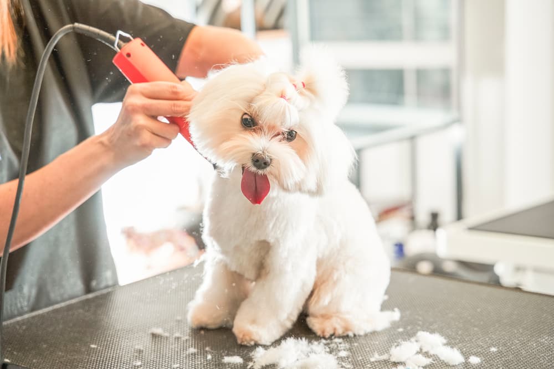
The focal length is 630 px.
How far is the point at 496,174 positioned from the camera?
113 inches

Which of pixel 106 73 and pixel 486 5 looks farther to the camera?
pixel 486 5

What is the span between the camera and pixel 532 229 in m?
1.33

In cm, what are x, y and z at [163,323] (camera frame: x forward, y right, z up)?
(80, -15, -18)

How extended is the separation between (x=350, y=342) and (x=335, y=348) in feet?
0.09

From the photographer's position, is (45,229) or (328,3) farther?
(328,3)

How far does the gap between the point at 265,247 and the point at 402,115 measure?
2854mm

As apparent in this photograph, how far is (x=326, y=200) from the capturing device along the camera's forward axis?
783mm

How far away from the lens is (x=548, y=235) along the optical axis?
4.12 ft

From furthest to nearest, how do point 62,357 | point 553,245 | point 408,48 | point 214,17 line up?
1. point 408,48
2. point 214,17
3. point 553,245
4. point 62,357

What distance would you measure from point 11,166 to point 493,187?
2.53m

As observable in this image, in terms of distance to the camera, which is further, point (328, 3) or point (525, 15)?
point (328, 3)

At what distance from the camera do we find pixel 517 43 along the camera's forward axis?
2.54 metres

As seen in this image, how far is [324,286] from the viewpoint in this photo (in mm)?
817

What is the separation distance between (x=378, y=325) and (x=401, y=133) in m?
2.02

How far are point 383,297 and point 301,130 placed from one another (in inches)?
13.7

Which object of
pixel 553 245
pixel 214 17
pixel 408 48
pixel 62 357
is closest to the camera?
pixel 62 357

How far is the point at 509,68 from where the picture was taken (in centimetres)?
261

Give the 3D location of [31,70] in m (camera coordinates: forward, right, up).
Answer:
(0.73, -0.28, 0.13)

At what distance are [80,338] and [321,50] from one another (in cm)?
45

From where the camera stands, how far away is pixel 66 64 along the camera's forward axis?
746mm

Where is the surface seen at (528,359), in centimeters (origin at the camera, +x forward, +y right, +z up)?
(69, 28, -19)

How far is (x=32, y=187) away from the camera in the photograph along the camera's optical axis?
2.47 ft
